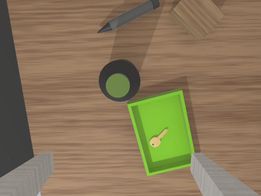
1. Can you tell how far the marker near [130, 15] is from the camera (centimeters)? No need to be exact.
30
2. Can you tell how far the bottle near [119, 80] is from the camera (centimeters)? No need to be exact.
21
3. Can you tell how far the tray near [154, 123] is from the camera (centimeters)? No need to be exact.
36
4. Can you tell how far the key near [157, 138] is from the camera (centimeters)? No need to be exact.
37
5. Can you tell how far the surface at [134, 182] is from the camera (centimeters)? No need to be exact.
40
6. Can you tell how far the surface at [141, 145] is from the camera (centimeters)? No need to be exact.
36
